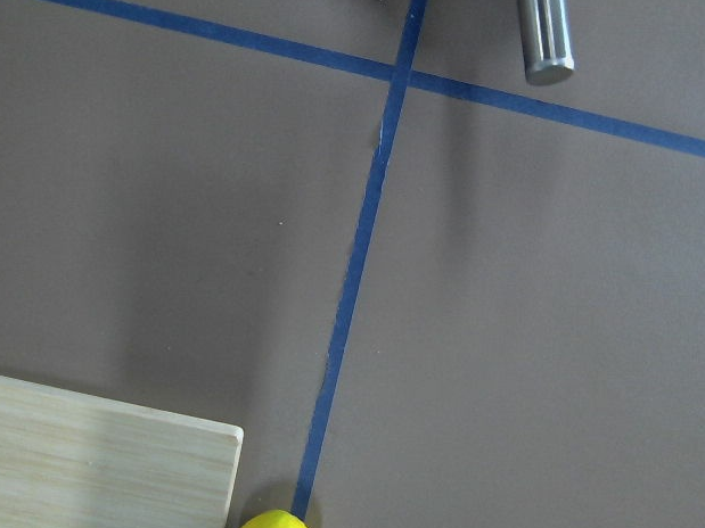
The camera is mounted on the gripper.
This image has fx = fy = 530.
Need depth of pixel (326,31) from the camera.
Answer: Looks like 32.3 cm.
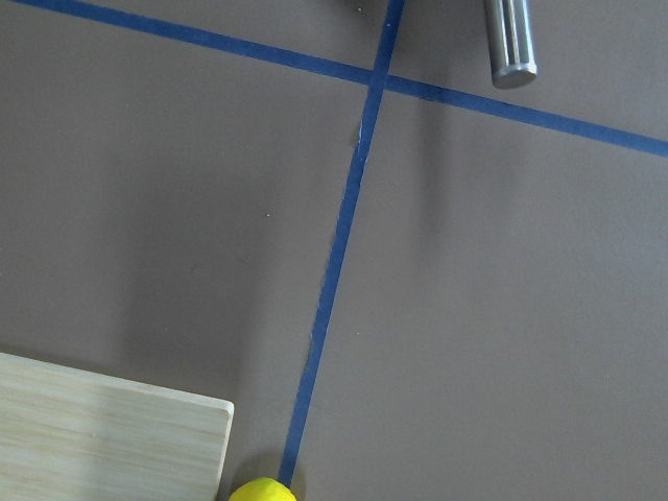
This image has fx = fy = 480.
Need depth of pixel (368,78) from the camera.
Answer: Looks like 32.7 cm.
